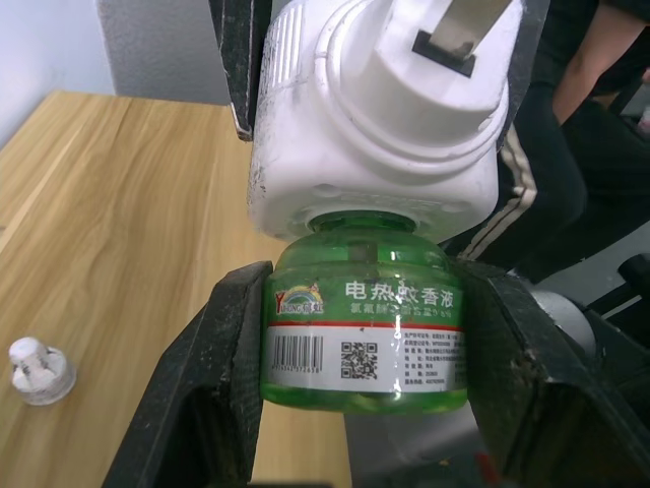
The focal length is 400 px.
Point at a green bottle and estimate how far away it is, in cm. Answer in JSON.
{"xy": [364, 295], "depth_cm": 7.2}
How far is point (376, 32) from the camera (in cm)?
6.2
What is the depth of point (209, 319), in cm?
6.8
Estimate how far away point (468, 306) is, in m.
0.080
